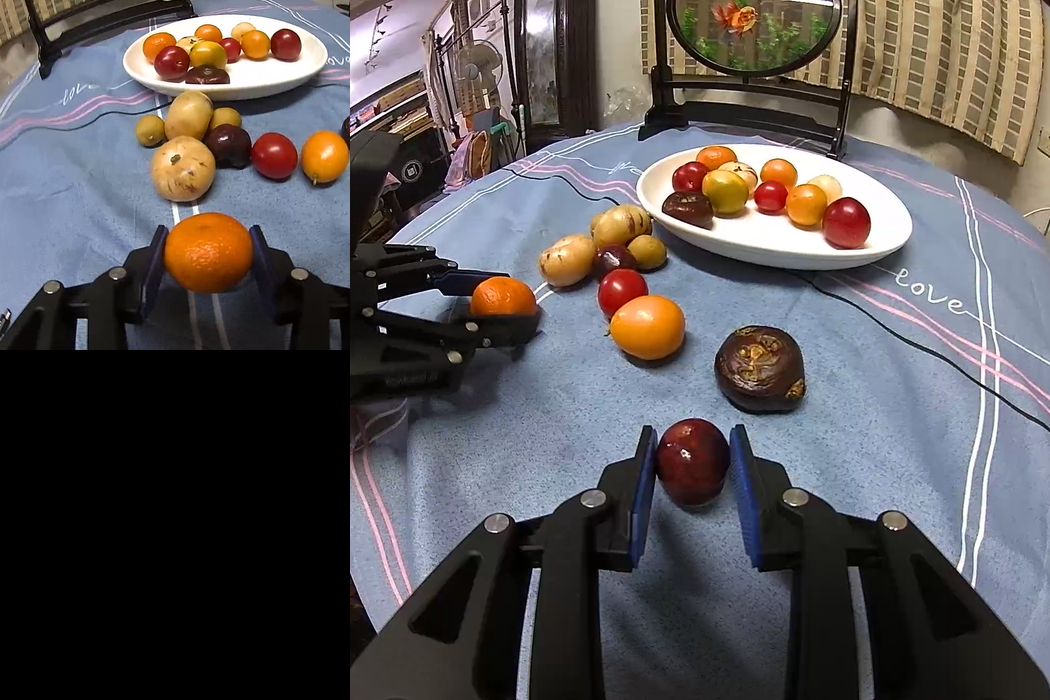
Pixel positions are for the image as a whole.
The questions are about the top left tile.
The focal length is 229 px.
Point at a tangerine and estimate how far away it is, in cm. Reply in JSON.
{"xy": [208, 256], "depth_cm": 9.1}
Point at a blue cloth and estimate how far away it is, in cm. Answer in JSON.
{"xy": [59, 196], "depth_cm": 15.9}
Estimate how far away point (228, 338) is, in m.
0.093
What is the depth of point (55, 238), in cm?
13.6
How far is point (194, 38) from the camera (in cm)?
24.7
